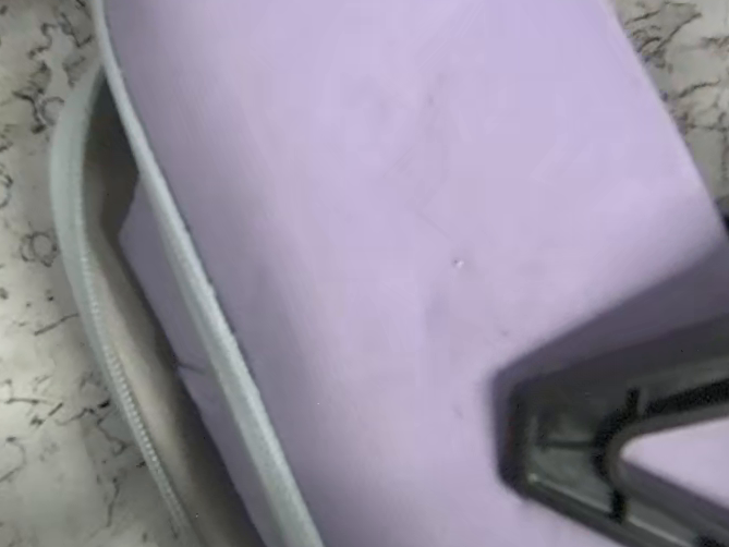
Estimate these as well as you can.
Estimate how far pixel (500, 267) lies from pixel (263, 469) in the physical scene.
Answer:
4 cm
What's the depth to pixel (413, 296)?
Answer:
10 cm
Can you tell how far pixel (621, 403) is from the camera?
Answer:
10 cm
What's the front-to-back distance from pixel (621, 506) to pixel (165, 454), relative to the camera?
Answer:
2 cm
